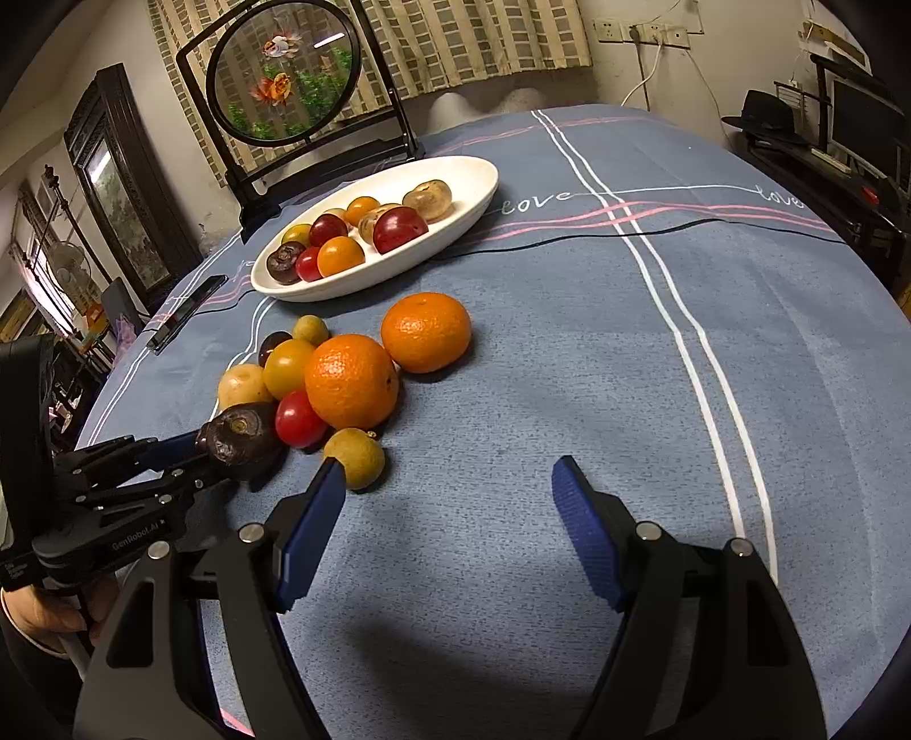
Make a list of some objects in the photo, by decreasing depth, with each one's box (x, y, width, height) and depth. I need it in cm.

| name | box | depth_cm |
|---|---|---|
| black smartphone | [146, 274, 82, 81] | 37.5 |
| white oval plate | [251, 156, 247, 146] | 30.3 |
| red cherry tomato | [309, 213, 39, 35] | 29.5 |
| red cherry tomato | [295, 247, 28, 35] | 26.7 |
| red cherry tomato | [373, 206, 56, 48] | 23.2 |
| red grape | [258, 331, 35, 37] | 21.6 |
| red cherry tomato | [275, 390, 52, 59] | 16.0 |
| orange tangerine | [381, 292, 90, 81] | 15.8 |

